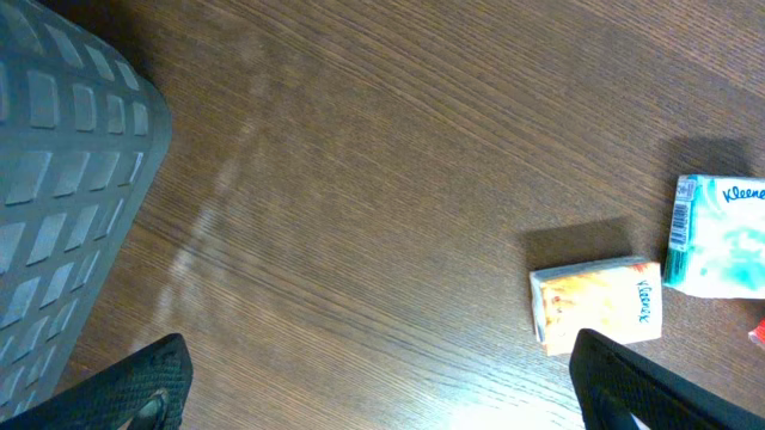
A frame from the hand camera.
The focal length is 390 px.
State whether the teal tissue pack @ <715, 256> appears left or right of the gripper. right
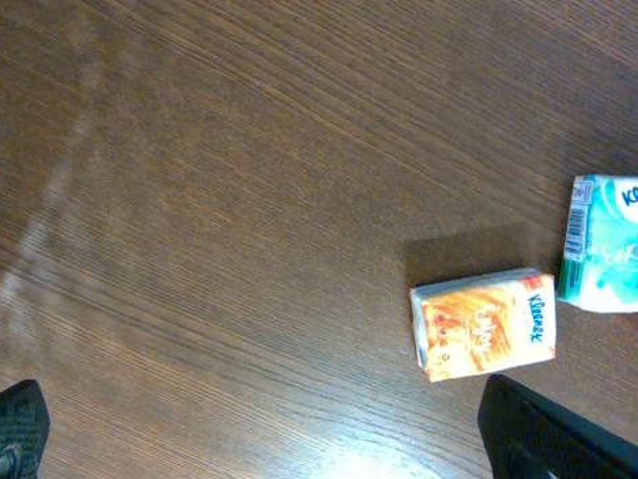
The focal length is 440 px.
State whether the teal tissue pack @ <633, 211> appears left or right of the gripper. right
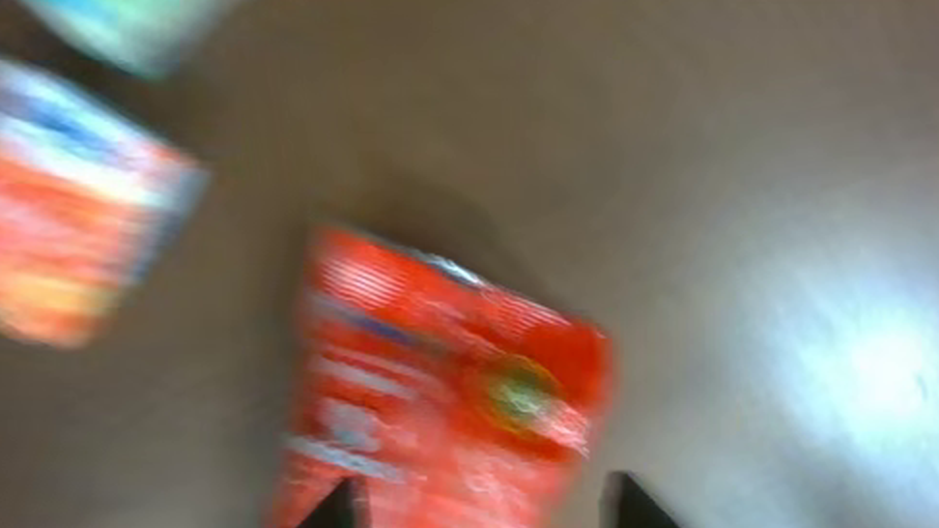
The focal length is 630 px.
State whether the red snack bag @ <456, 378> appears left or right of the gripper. left
